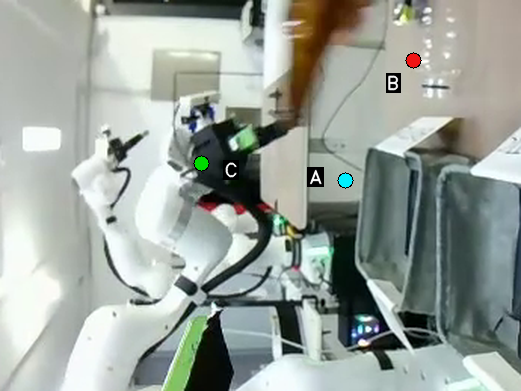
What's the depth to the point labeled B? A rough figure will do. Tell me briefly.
Maybe 94 cm.
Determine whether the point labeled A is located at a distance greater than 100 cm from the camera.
Yep.
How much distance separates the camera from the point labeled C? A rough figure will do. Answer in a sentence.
I'd say 89 cm.
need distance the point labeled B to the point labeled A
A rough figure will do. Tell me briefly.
About 200 cm, straight-line.
